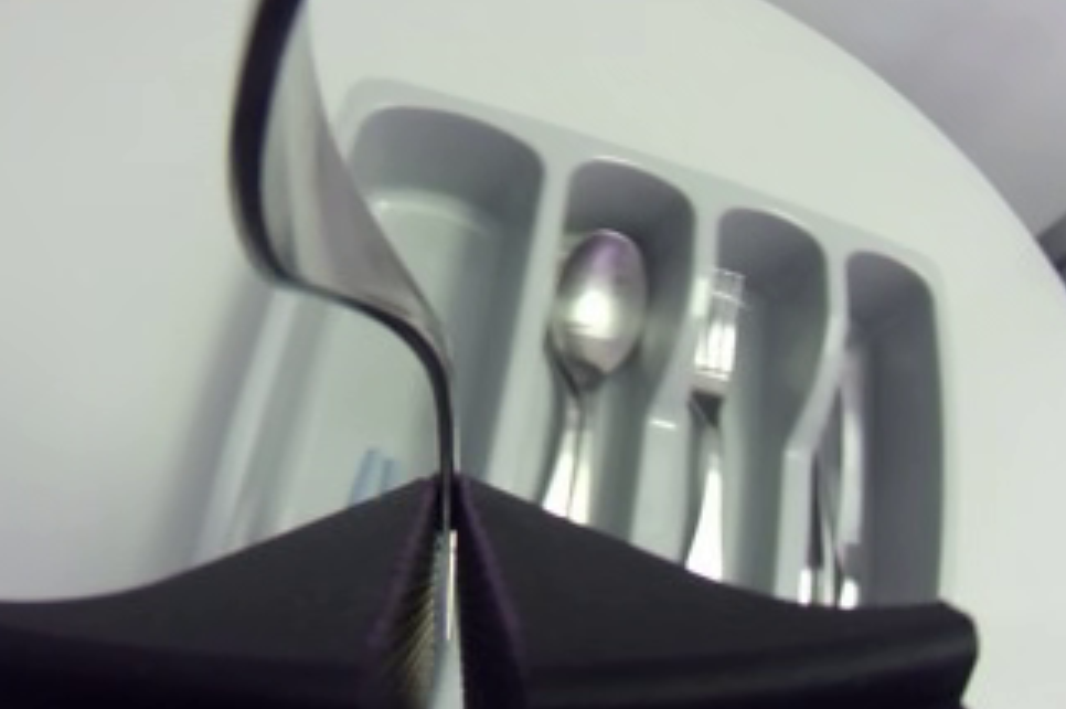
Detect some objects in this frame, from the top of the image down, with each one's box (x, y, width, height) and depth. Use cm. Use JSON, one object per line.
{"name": "gray cutlery tray", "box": [199, 83, 745, 520], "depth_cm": 33.1}
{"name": "silver spoon", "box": [543, 229, 106, 294], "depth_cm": 30.7}

